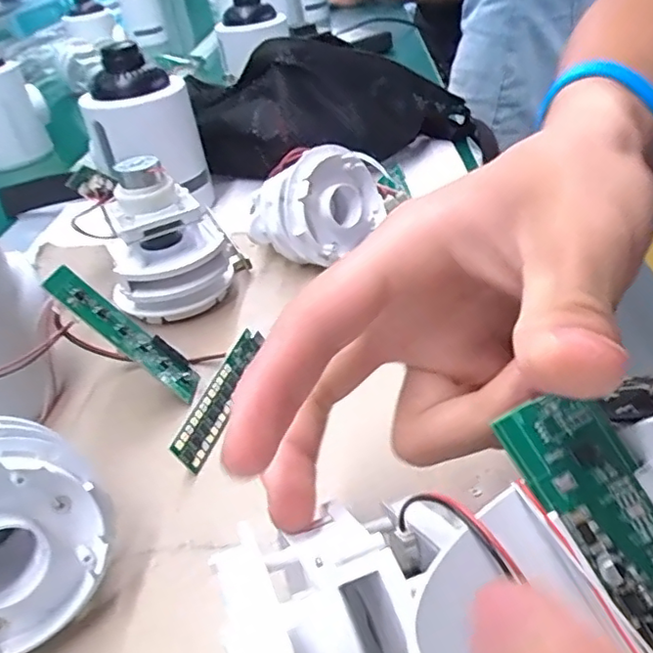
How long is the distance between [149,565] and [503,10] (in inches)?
32.38

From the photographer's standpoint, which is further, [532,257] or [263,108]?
[263,108]

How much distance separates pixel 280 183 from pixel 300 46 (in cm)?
18.4

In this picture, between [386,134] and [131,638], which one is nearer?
[131,638]

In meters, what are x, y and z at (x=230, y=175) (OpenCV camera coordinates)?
(-0.085, -0.133, 0.515)

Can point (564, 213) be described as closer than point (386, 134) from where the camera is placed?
Yes

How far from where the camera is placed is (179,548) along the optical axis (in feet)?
0.70

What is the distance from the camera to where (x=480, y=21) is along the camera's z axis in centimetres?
83.3

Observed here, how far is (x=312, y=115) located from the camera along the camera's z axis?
44.8 centimetres

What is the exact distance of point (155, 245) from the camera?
1.050 ft

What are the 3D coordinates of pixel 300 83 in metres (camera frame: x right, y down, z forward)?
(-0.020, -0.186, 0.449)

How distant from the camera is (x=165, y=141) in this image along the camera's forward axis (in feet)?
1.45

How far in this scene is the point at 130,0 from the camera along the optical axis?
1.08 m

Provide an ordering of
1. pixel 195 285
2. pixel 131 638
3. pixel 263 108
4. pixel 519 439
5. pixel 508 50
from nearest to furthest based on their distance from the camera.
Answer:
1. pixel 519 439
2. pixel 131 638
3. pixel 195 285
4. pixel 263 108
5. pixel 508 50

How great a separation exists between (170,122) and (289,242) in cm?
15.6

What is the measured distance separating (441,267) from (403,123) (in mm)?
387

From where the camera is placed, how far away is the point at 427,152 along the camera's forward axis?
51.8cm

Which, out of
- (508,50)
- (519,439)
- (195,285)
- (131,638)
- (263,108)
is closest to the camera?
(519,439)

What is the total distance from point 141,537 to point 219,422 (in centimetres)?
5.9

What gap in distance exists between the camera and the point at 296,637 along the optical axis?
0.458 feet

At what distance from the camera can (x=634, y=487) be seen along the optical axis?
0.401 feet

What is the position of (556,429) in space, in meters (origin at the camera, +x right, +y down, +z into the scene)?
(0.049, 0.022, 0.125)

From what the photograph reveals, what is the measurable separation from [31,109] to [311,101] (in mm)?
321
